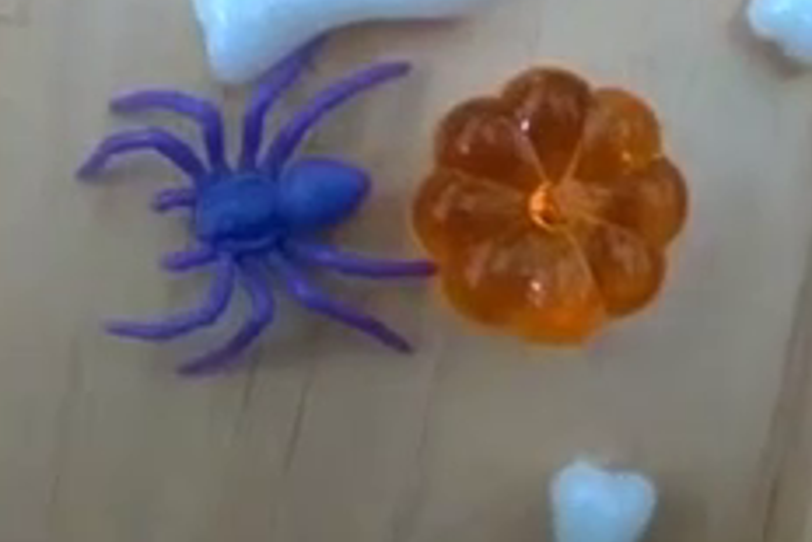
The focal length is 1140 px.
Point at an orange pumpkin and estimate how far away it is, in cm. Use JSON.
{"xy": [547, 208], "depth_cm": 9.8}
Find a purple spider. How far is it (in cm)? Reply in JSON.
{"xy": [267, 201], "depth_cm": 9.8}
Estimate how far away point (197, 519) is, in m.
0.105
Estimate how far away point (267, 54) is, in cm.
9.7
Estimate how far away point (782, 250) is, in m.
0.104
